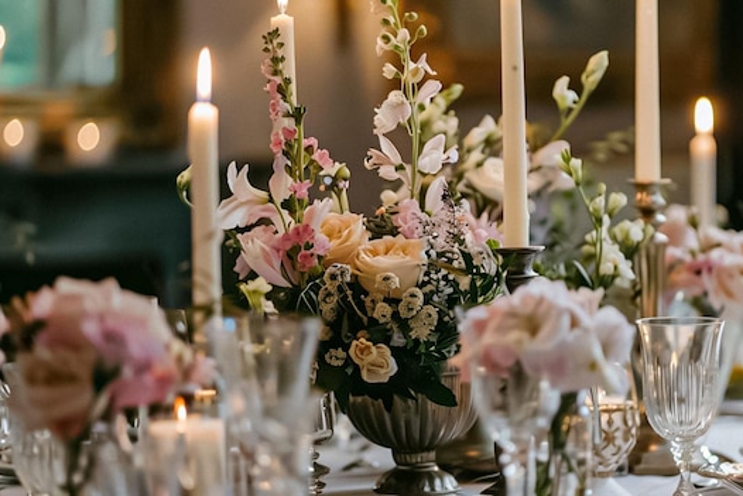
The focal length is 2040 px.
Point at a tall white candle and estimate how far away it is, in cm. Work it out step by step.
Location: (204, 192)
Edge pixels: (204, 48), (206, 305)
Size in the image = √((206 − 204)² + (305 − 48)²) = 257 px
Physical size ≈ 18.5 cm
Depth = focal length × physical size / size in the image = 2040 × 18.5 / 257 = 146.8 cm
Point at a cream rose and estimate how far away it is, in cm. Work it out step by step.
Location: (390, 262)
Edge pixels: (352, 267), (425, 259)
Size in the image = √((425 − 352)² + (267 − 259)²) = 73 px
Physical size ≈ 6.1 cm
Depth = focal length × physical size / size in the image = 2040 × 6.1 / 73 = 170.5 cm
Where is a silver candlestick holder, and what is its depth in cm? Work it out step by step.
Location: (651, 304)
Edge pixels: (649, 474), (651, 182)
Size in the image = √((651 − 649)² + (474 − 182)²) = 292 px
Physical size ≈ 26.7 cm
Depth = focal length × physical size / size in the image = 2040 × 26.7 / 292 = 186.5 cm
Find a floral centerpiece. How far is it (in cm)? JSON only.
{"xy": [719, 277], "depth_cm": 207.6}
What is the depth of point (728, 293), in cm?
207.5
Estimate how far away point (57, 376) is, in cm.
132.7
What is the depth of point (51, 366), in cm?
132.4
